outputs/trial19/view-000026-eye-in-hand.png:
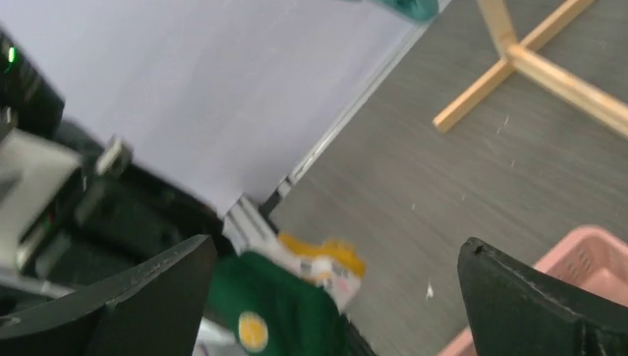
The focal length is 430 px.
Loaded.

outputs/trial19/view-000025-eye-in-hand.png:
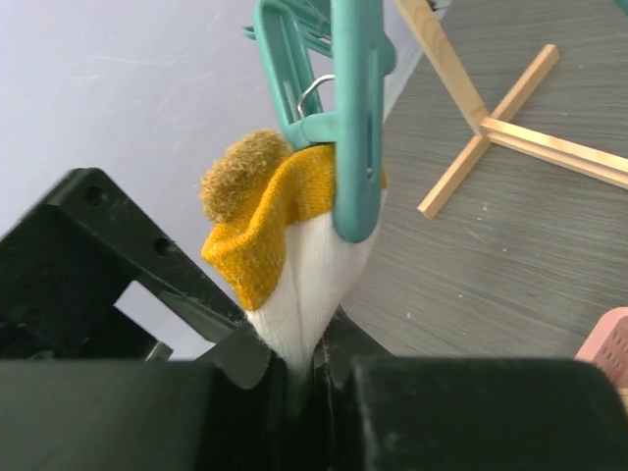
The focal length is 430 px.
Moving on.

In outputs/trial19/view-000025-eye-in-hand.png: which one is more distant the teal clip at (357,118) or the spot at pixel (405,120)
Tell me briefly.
Farther: the spot at pixel (405,120)
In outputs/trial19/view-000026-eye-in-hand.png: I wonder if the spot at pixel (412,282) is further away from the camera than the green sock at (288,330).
yes
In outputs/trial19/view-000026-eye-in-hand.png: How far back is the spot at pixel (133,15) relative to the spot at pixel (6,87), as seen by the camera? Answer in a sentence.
The spot at pixel (133,15) is 36.5 cm farther back.
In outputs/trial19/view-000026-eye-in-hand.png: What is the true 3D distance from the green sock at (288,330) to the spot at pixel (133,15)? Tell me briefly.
Just about 53.3 cm.
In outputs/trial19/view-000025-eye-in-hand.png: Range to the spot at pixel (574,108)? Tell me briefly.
Depth: 51.5 cm.
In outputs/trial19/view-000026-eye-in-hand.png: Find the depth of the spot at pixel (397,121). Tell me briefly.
Roughly 66.3 cm.
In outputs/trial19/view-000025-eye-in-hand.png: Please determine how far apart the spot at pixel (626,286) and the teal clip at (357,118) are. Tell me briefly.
Roughly 43.6 cm in a straight line.
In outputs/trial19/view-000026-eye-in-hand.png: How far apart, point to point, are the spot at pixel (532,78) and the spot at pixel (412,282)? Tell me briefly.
30.8 cm
